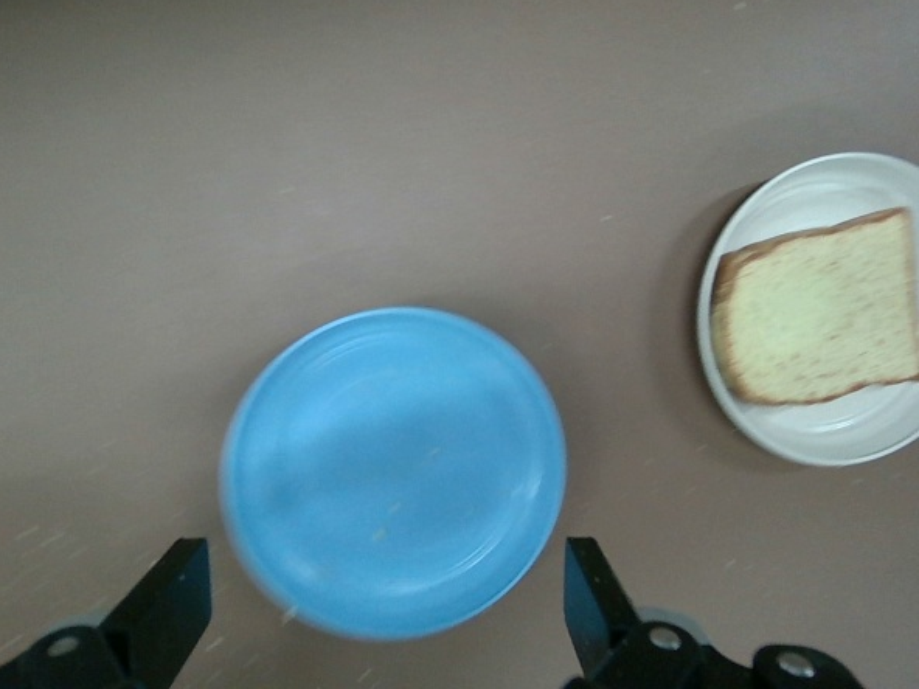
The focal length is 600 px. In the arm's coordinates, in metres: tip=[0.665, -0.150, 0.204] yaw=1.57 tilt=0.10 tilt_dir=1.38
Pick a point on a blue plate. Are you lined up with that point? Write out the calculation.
Blue plate: at (393, 463)
Spot straight below the gripper: (379, 391)
Error right in the picture ≈ 0.008 m
Error up in the picture ≈ -0.045 m
Picture right, in the arm's axes = (cos(yaw), sin(yaw)) = (cos(1.57), sin(1.57)) = (0.001, 1.000)
Picture up, in the arm's axes = (-sin(yaw), cos(yaw)) = (-1.000, 0.001)
Move = error right · picture right + error up · picture up = 0.008 · (0.001, 1.000) + (-0.045) · (-1.000, 0.001) = (0.045, 0.008) m
Goal = tip + move = (0.665, -0.150) + (0.045, 0.008) = (0.710, -0.142) m
Length of the move = √(0.045² + 0.008²) = 0.046 m
Lined up (within 0.02 m)? 0.046 ≥ 0.02, so no
